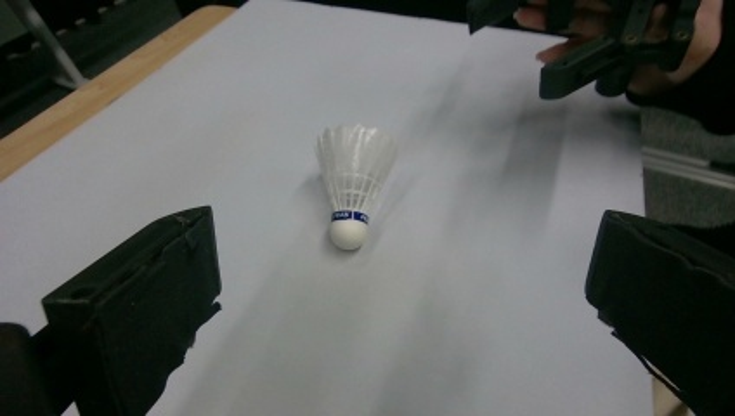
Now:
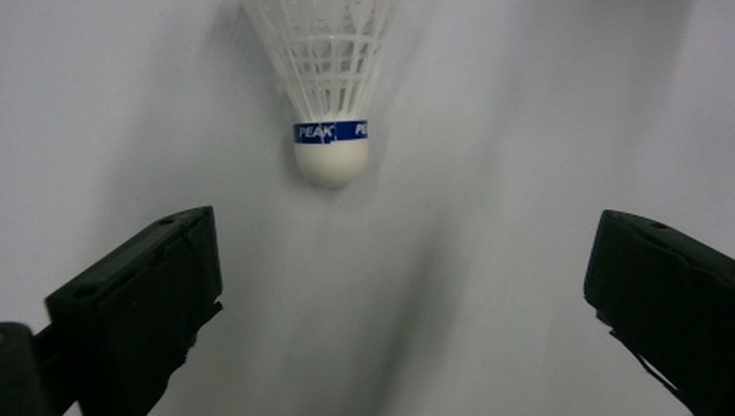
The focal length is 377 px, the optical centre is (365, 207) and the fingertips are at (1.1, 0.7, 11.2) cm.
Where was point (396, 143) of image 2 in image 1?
[386, 237]
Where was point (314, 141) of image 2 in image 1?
[340, 218]
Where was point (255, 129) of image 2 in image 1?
[312, 225]
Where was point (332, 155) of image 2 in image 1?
[348, 226]
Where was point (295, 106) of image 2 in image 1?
[334, 205]
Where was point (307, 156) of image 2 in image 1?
[335, 227]
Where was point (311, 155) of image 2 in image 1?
[337, 225]
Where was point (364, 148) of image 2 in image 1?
[365, 227]
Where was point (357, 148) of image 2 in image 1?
[361, 225]
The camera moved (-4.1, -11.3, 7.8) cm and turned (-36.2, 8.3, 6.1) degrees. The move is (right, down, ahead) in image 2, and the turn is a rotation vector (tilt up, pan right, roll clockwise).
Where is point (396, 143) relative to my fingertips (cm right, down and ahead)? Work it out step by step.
In image 1: (386, 237)
Lens distortion: small
Without the rotation = (386, 237) rotated by (36.2, -8.3, -6.1) degrees = (317, -25)
Shift in y = -25 - 143 = -168 px
Pixels from centre = -25 - 207 = -232 px
Depth = (focal length × move down - pixels from centre × move ahead) / shift = (377 × (-11.3) - (-232) × 7.8) / (-168) = (-4260.1 - (-1809.6)) / (-168) = -2450.5 / (-168) = 14.6 cm
Right of the camera = (x - centre x) × depth / focal length = (396 - 365) × 14.6 / 377 = 1.2 cm
Down from the camera = (y - centre y) × depth / focal length = (143 - 207) × 14.6 / 377 = -2.5 cm
From the fingertips = (right, down, depth) - fingertips = (1.2, -2.5, 14.6) - (1.1, 0.7, 11.2) = (0.1, -3.2, 3.4) cm
Would closing now pinch that exact spot? no
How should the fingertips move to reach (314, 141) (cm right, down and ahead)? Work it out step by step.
In image 1: (340, 218)
Lens distortion: small
Without the rotation = (340, 218) rotated by (36.2, -8.3, -6.1) degrees = (257, -48)
Shift in y = -48 - 141 = -189 px
Pixels from centre = -48 - 207 = -255 px
Depth = (focal length × move down - pixels from centre × move ahead) / shift = (377 × (-11.3) - (-255) × 7.8) / (-189) = (-4260.1 - (-1989)) / (-189) = -2271.1 / (-189) = 12.0 cm
Right of the camera = (x - centre x) × depth / focal length = (314 - 365) × 12.0 / 377 = -1.6 cm
Down from the camera = (y - centre y) × depth / focal length = (141 - 207) × 12.0 / 377 = -2.1 cm
From the fingertips = (right, down, depth) - fingertips = (-1.6, -2.1, 12.0) - (1.1, 0.7, 11.2) = (-2.7, -2.8, 0.8) cm
Would closing now pinch that exact spot? no
